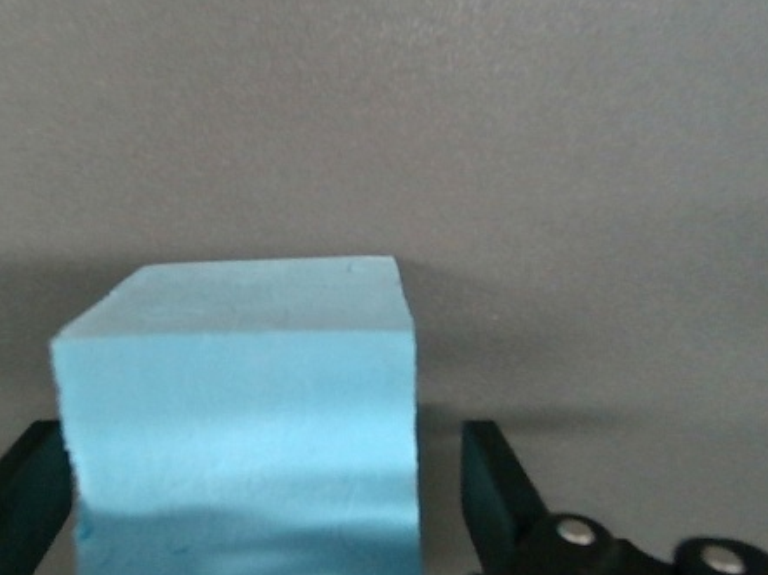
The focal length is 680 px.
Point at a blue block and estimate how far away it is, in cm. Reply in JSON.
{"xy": [240, 395], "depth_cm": 11.3}
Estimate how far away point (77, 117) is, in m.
0.162
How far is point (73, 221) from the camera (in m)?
0.165
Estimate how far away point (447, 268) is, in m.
0.164
